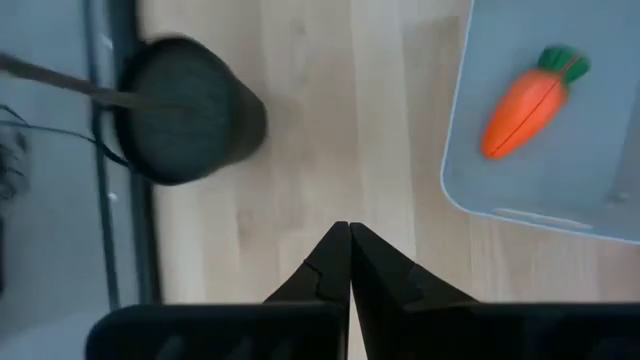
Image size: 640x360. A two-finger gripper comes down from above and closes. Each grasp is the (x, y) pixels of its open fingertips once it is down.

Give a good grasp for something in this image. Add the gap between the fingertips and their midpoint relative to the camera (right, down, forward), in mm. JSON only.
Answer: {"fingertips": [[490, 89], [556, 131]], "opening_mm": 60, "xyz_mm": [162, -59, 259]}

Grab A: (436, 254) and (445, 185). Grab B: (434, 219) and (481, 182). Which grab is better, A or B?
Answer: B

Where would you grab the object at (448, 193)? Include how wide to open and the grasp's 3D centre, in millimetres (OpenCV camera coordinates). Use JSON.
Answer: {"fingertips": [[453, 232], [460, 161]], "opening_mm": 63, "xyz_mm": [117, 12, 280]}

